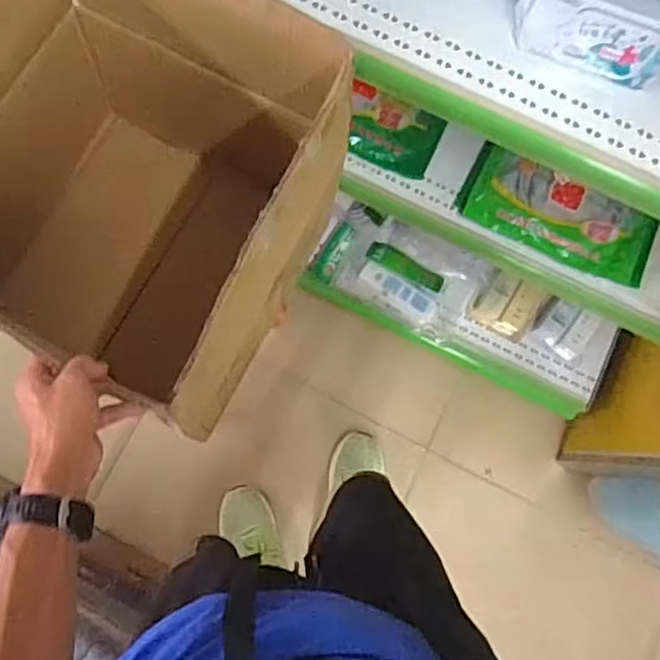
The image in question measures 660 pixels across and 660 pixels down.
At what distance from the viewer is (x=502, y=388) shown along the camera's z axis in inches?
57.20

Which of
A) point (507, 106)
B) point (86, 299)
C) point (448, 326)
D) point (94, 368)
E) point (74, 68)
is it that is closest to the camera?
point (94, 368)

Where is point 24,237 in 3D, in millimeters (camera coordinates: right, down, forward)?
(-477, -144, 991)

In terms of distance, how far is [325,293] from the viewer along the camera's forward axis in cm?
137.3

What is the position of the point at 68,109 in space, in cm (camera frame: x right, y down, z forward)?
(-40.2, -33.8, 96.6)

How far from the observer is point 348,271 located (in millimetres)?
1363

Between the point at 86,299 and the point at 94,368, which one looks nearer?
the point at 94,368

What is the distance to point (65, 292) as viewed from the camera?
1.070m

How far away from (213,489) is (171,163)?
69.8 centimetres

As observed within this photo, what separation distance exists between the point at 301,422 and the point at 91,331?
52.7 centimetres

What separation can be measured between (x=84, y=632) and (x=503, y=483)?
92.7 centimetres

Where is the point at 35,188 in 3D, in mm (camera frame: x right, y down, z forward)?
(-456, -219, 979)

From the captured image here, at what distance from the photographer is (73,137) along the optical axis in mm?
992

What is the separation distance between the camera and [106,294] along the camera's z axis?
1.122 m

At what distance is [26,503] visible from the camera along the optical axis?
18.57 inches

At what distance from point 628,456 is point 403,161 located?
2.220 ft

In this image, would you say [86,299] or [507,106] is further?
[86,299]

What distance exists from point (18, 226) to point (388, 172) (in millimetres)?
574

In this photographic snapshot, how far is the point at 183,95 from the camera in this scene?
3.760 ft

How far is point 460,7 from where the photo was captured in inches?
28.61

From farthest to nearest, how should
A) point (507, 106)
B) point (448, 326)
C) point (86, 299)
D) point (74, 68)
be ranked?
point (448, 326), point (86, 299), point (74, 68), point (507, 106)

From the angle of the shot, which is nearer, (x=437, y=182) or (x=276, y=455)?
(x=437, y=182)

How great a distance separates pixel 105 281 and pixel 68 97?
313 mm
